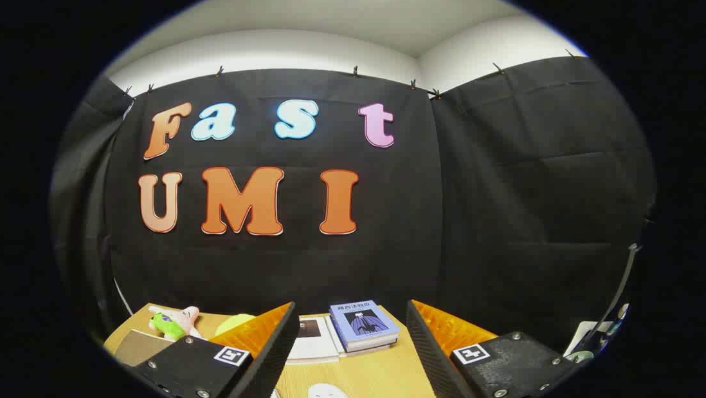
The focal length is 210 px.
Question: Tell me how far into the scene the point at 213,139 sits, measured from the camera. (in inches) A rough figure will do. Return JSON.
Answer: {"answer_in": 30}

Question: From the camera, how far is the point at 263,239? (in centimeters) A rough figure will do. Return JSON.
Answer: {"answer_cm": 79}

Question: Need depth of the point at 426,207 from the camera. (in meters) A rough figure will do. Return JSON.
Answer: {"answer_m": 1.01}

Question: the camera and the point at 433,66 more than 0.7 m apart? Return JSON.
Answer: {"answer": true}

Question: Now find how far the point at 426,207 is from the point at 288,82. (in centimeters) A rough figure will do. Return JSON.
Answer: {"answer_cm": 103}

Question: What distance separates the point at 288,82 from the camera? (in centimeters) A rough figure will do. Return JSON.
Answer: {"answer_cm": 91}

